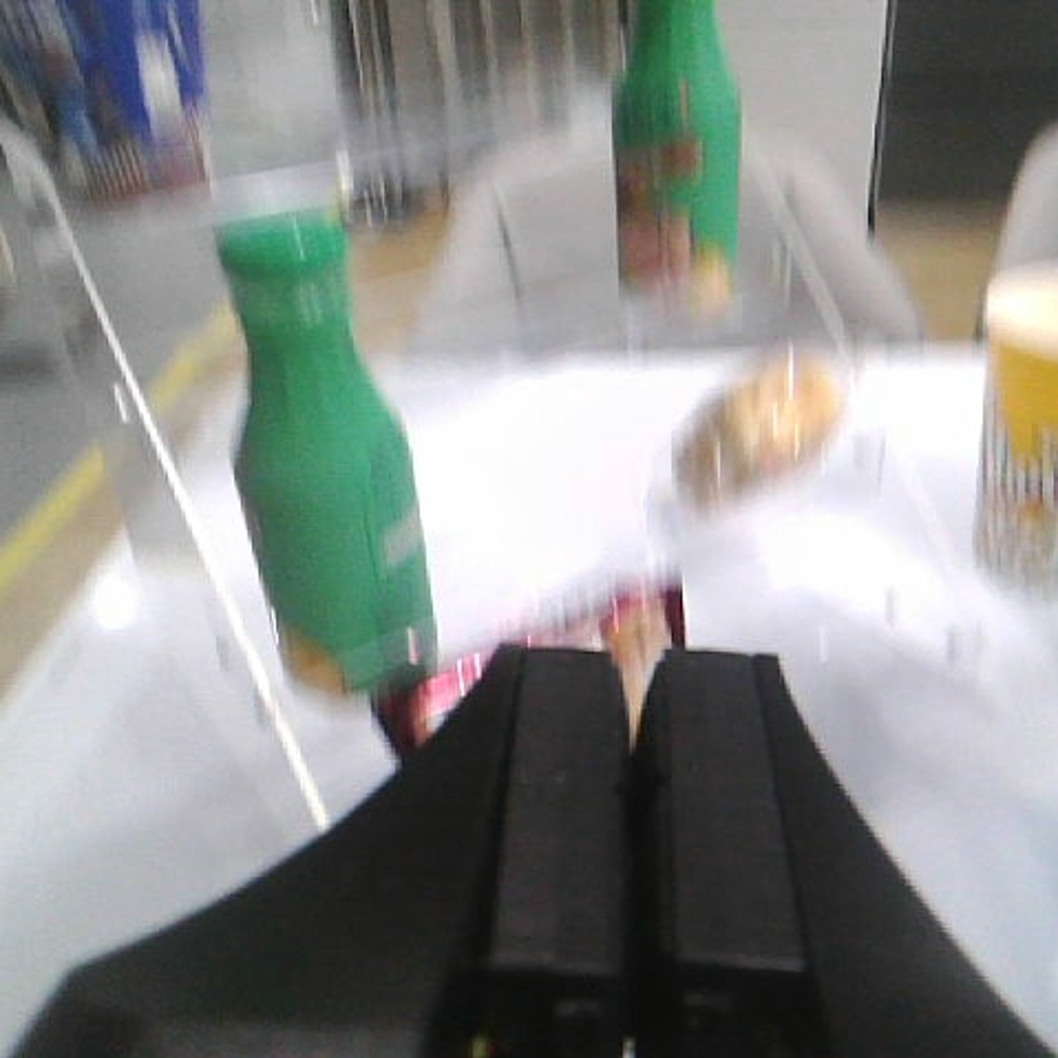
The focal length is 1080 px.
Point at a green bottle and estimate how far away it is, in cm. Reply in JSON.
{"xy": [323, 475], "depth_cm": 39.0}
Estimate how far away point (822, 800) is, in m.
0.09
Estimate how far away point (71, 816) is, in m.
0.54
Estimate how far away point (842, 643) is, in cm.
63.2
